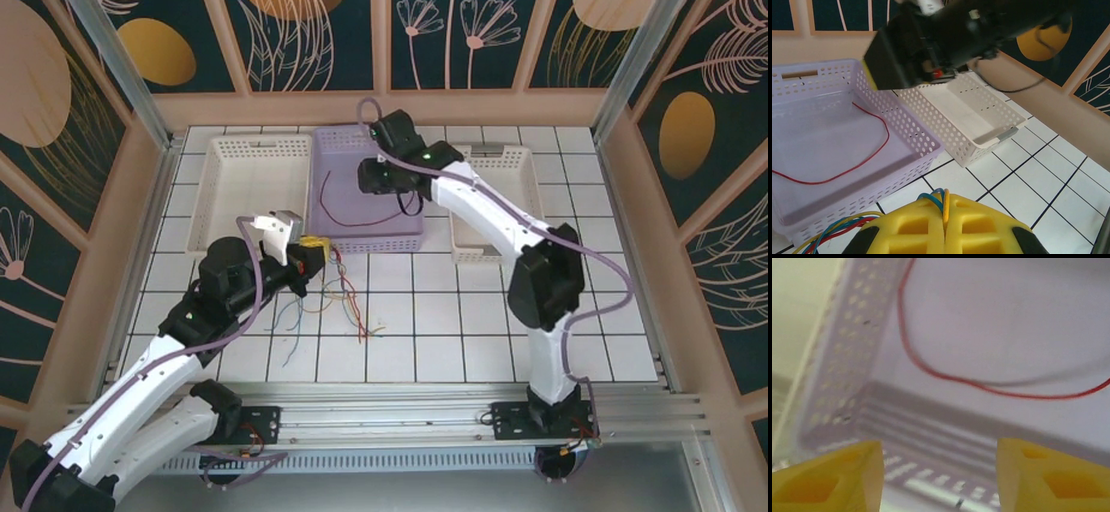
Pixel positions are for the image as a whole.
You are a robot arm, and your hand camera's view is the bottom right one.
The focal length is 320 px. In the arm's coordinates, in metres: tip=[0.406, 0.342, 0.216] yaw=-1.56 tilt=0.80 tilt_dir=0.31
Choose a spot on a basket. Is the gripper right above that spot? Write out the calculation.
Basket: at (876, 407)
Where the gripper would land: (1006, 440)
Error right in the image ≈ -0.122 m
Error up in the image ≈ 0.031 m
Image right, in the arm's axes = (cos(yaw), sin(yaw)) = (cos(-1.56), sin(-1.56)) = (0.011, -1.000)
Image up, in the arm's axes = (-sin(yaw), cos(yaw)) = (1.000, 0.011)
Move = error right × image right + error up × image up = -0.122 × (0.011, -1.000) + 0.031 × (1.000, 0.011) = (0.030, 0.122) m
Goal = tip + move = (0.406, 0.342) + (0.030, 0.122) = (0.436, 0.464) m
Length of the move = √(0.030² + 0.122²) = 0.126 m
Lined up (within 0.02 m)? 0.126 ≥ 0.02, so no
